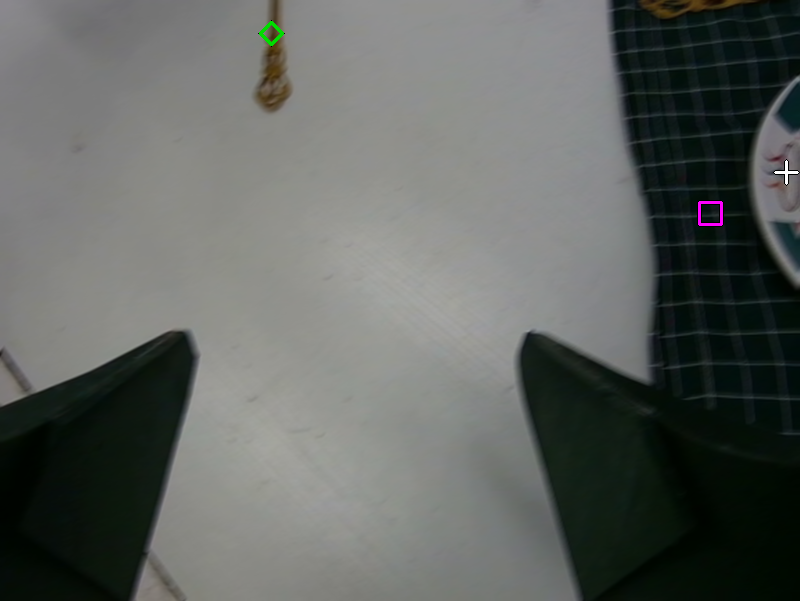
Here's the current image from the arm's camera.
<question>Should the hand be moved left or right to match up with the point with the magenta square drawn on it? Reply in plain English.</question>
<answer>For alignment with the point with the magenta square drawn on it, the direction of travel is right.</answer>
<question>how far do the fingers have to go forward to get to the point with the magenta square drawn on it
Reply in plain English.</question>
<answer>Only counting the approach direction, the point with the magenta square drawn on it is forward of the fingertip plane by 5.7 in.</answer>
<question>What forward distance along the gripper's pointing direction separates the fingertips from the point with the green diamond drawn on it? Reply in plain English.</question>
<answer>The remaining forward travel before the fingers are even with the point with the green diamond drawn on it is 12.7 in.</answer>
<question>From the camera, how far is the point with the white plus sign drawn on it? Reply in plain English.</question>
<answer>The distance between the lens and the point with the white plus sign drawn on it is 11.9 in.</answer>
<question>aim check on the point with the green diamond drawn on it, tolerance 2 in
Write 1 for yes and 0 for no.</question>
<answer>0</answer>
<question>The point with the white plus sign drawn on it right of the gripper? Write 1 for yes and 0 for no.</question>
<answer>1</answer>
